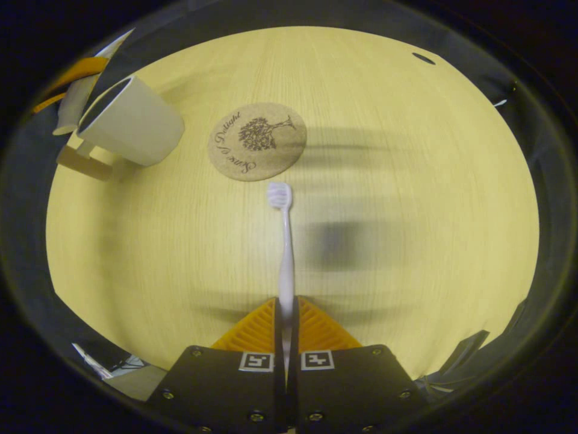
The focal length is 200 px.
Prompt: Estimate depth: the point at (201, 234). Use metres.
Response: The camera is 0.158 m from the point at (201, 234).

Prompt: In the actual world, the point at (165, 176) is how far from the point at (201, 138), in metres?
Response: Estimated: 0.060 m.

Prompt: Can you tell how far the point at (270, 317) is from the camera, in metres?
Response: Close to 0.109 m.

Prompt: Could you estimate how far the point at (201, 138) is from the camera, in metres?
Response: Depth: 0.175 m.

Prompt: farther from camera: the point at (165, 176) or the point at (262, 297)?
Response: The more distant is the point at (165, 176).

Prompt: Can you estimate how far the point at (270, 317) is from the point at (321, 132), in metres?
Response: Around 0.176 m, point to point.

